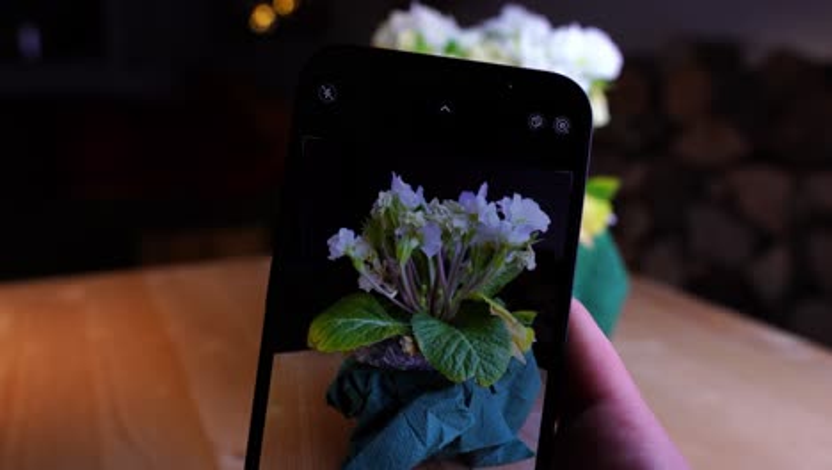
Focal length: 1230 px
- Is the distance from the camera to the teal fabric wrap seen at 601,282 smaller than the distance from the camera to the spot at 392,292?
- no
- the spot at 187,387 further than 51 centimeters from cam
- yes
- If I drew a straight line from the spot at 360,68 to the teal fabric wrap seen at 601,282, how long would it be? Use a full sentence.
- Going straight from the spot at 360,68 to the teal fabric wrap seen at 601,282 covers 38.1 centimeters.
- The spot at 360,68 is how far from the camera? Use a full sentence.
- In this image, the depth of the spot at 360,68 is roughly 66.9 centimeters.
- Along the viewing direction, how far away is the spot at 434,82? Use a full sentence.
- The spot at 434,82 sits 67.5 centimeters from the camera.
